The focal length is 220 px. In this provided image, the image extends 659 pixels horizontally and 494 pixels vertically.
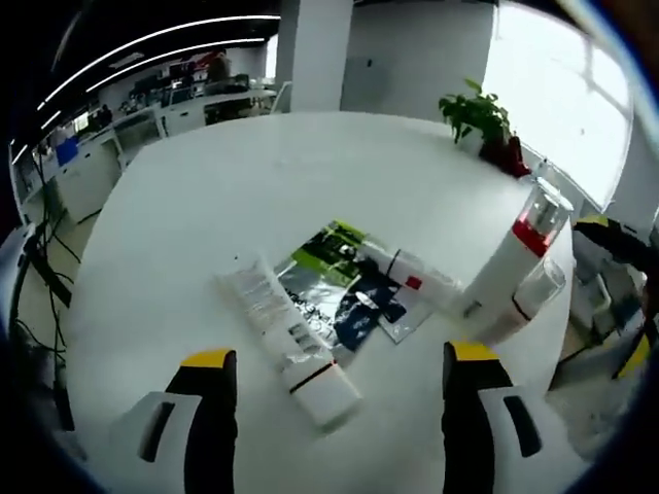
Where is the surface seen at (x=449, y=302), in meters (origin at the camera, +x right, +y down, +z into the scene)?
(0.123, 0.059, 0.204)

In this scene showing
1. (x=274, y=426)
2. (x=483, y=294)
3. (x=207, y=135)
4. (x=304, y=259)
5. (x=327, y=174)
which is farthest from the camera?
(x=207, y=135)

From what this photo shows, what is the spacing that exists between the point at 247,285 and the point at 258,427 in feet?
0.421

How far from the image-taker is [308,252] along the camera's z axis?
249 millimetres

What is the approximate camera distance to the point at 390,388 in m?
0.152

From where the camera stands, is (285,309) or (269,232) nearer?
(285,309)

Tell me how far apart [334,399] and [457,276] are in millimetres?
216

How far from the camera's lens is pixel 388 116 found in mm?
1081

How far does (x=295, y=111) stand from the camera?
2.376 metres

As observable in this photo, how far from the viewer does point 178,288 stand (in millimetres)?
193

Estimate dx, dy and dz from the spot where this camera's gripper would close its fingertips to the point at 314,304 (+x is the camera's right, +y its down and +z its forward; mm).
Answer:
(-16, 3, 75)

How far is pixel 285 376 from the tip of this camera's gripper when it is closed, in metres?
0.052

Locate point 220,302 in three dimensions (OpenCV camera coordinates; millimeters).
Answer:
(-113, 55, 193)

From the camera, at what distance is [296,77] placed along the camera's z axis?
203.6cm

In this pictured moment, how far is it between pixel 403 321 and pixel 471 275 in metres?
0.138

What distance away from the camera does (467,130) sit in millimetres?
721

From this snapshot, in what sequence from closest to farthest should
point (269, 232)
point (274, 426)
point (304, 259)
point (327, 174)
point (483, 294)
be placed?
1. point (274, 426)
2. point (483, 294)
3. point (304, 259)
4. point (269, 232)
5. point (327, 174)

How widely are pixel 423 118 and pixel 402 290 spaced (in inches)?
111.30

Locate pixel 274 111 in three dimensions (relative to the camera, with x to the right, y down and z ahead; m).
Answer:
(-0.473, -1.074, 1.450)

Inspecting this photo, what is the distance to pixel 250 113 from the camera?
2.523m

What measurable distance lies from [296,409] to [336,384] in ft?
0.145

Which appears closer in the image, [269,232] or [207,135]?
[269,232]

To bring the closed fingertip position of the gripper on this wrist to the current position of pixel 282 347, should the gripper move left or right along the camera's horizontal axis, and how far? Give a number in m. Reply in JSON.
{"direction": "left", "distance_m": 0.035}

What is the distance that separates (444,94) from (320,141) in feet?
7.846

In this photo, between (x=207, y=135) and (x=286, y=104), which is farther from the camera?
(x=286, y=104)

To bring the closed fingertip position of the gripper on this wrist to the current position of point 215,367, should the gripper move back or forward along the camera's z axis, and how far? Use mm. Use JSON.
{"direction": "back", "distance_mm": 49}

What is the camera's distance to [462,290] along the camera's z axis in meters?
0.196
